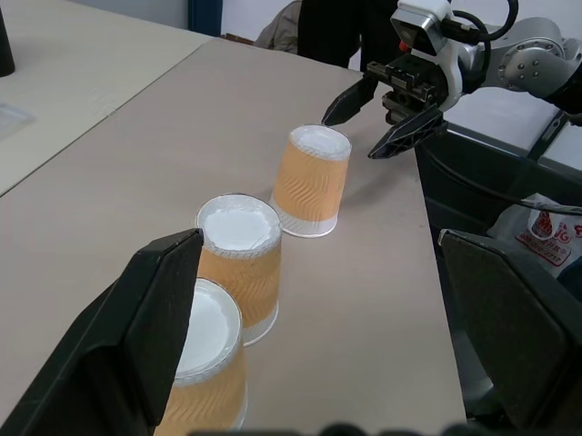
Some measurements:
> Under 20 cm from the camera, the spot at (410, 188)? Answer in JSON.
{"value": false}
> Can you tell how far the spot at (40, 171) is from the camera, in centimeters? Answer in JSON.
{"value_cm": 34.3}
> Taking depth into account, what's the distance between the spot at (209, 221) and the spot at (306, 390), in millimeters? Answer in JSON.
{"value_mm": 123}
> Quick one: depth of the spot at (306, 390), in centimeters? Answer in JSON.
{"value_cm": 22.8}
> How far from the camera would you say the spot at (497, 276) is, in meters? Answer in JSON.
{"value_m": 0.077}
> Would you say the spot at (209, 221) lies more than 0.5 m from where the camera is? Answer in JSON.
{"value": false}
